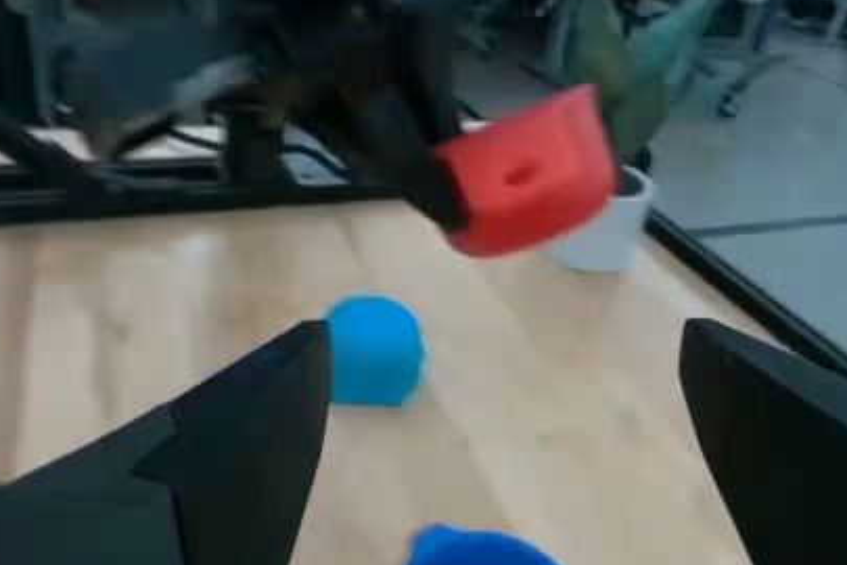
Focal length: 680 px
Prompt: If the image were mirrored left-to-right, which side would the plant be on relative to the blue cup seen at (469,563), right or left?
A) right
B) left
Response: B)

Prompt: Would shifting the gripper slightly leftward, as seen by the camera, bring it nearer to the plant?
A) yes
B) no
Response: B)

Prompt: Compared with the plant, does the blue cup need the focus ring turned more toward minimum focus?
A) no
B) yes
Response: B)

